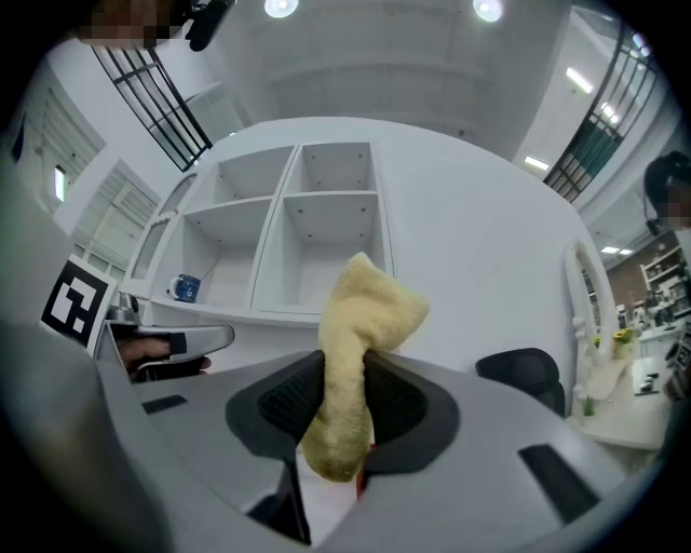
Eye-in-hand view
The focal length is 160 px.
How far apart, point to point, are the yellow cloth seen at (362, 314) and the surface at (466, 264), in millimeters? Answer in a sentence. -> The 3D distance between the yellow cloth seen at (362, 314) and the surface at (466, 264) comes to 633 millimeters.
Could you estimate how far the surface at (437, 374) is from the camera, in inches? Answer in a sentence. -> The camera is separated from the surface at (437, 374) by 2.6 inches.
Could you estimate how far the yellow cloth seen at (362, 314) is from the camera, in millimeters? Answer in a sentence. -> The range from the camera to the yellow cloth seen at (362, 314) is 110 millimeters.
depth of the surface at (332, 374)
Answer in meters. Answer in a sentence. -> Measured from the camera, the surface at (332, 374) is 0.097 meters away.
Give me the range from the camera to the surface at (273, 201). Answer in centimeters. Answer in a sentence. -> Measured from the camera, the surface at (273, 201) is 40.7 centimeters away.
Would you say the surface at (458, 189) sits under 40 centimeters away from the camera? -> Nope
